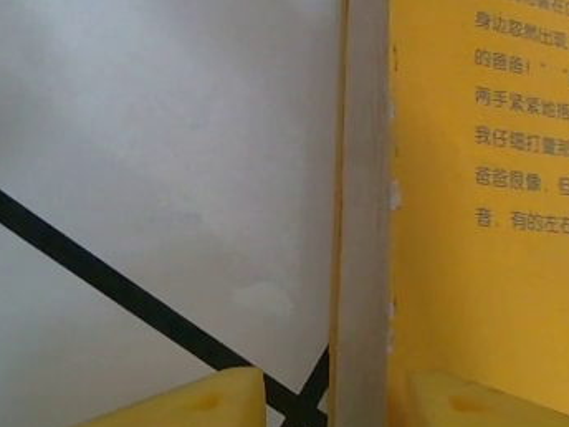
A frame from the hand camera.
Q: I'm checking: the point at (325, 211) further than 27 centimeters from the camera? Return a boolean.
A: False
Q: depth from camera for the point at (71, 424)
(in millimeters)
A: Around 101 millimeters.
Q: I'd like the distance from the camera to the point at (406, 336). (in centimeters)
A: 10.1 centimeters.
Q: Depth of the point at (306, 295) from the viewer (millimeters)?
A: Depth: 115 millimeters.
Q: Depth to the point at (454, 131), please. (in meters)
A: That's 0.109 meters.
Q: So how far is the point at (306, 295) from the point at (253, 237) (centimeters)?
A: 1.4 centimeters or so.
